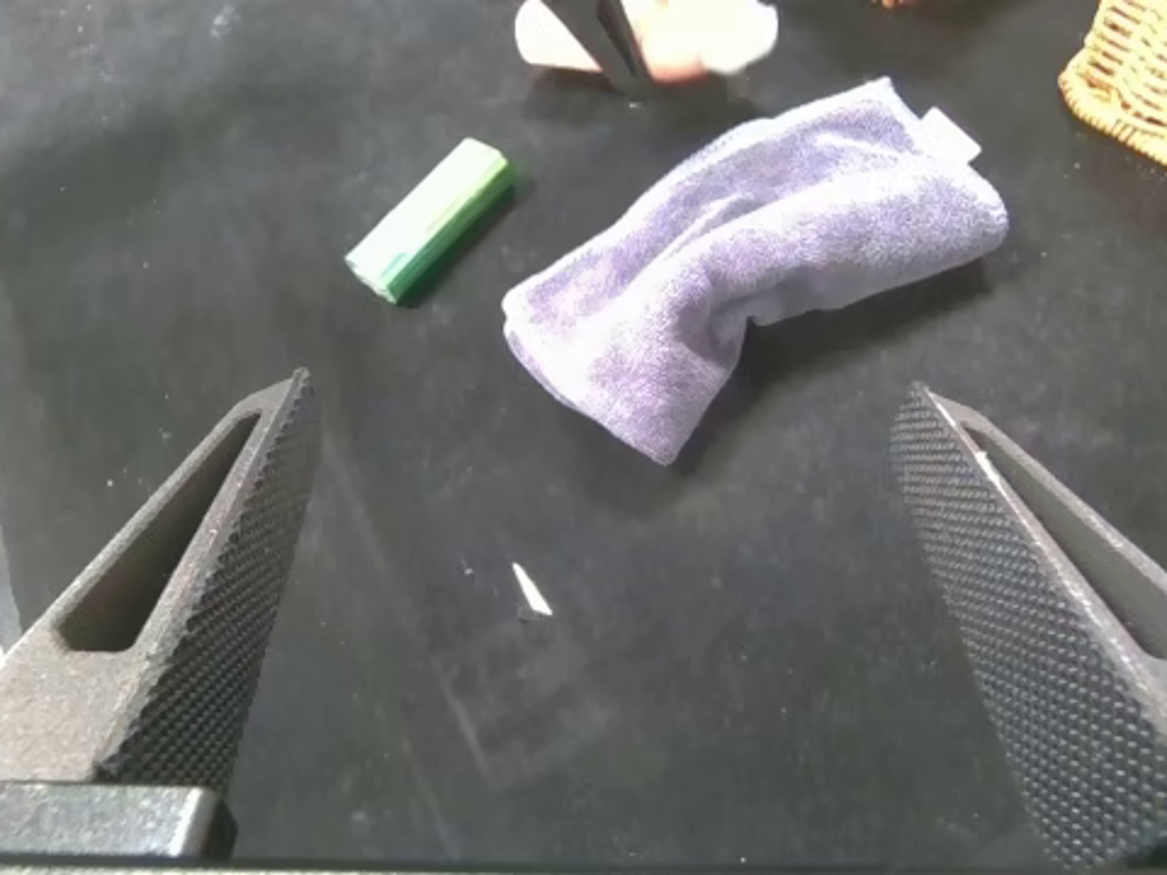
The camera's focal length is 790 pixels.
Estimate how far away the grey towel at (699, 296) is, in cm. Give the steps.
True span ≈ 16.2 cm
Endpoints: (554, 393), (934, 142)
Span in the image = sqrt((934 - 554)^2 + (393 - 142)^2) = 455 px
Distance = focal length * true span / span in the image = 790 * 16.2 / 455 = 28.1 cm
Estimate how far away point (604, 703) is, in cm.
25.3
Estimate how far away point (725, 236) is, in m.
0.261
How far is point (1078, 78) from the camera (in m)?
0.298
